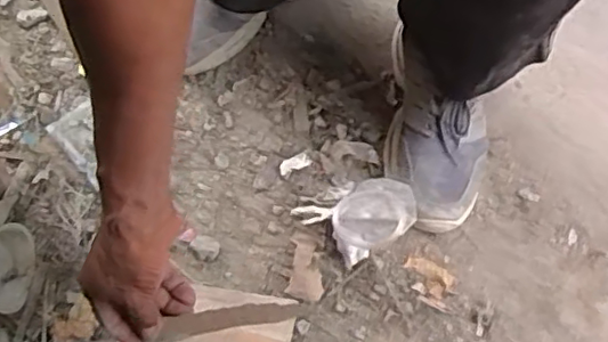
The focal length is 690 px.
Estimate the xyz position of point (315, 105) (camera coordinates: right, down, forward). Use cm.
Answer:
(1.2, -8.1, 84.5)

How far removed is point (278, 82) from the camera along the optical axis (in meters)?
0.85

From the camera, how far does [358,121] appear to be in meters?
0.84

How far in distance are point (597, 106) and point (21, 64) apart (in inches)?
28.21

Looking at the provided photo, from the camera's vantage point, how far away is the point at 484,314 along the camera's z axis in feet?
2.51

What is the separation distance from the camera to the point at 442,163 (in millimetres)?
769

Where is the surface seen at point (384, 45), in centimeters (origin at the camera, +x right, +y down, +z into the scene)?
(9.9, -15.9, 87.4)

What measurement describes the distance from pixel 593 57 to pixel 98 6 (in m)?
0.71

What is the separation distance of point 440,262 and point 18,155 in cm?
49.3

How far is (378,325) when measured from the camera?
0.73 metres

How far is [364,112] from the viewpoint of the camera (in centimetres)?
84.4

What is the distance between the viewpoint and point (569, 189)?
85.9cm

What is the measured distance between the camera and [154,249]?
0.53 m

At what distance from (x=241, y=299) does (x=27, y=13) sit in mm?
449

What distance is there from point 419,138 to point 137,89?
0.41 m

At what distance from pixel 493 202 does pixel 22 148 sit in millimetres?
553

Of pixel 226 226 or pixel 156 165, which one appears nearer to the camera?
pixel 156 165

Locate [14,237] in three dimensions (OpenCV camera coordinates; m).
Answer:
(-0.301, 0.069, 0.684)

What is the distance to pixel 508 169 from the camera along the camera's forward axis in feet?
2.79
